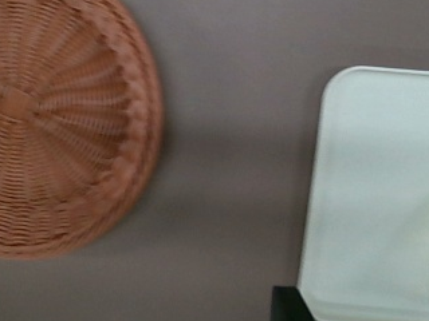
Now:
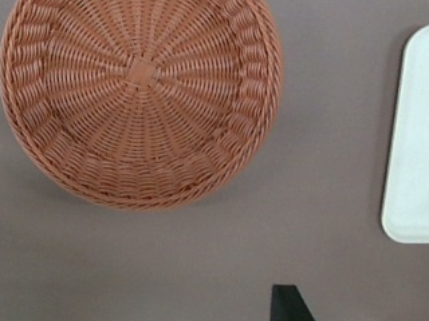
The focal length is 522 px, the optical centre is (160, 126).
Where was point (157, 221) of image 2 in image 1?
[42, 269]
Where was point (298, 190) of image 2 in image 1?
[201, 249]
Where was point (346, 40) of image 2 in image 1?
[256, 80]
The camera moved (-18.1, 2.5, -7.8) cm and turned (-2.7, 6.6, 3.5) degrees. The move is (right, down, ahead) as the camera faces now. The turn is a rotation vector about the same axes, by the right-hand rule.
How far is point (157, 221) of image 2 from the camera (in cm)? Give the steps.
Match in image 1: (42, 269)
Lens distortion: small
Corrected for the turn = (42, 269) rotated by (2.7, -6.6, -3.5) degrees = (-13, 256)
Parallax in x = -13 - 157 = -170 px
Pixels from centre = -13 - 160 = -173 px
Depth = (focal length * move right - pixels from centre * move ahead) / parallax = (522 * (-18.1) - (-173) * (-7.8)) / (-170) = (-9448.2 - 1349.4) / (-170) = -10797.6 / (-170) = 63.5 cm
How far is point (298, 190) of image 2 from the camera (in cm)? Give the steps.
Match in image 1: (201, 249)
Lens distortion: small
Corrected for the turn = (201, 249) rotated by (2.7, -6.6, -3.5) degrees = (147, 222)
Parallax in x = 147 - 298 = -151 px
Pixels from centre = 147 - 160 = -13 px
Depth = (focal length * move right - pixels from centre * move ahead) / parallax = (522 * (-18.1) - (-13) * (-7.8)) / (-151) = (-9448.2 - 101.4) / (-151) = -9549.6 / (-151) = 63.2 cm
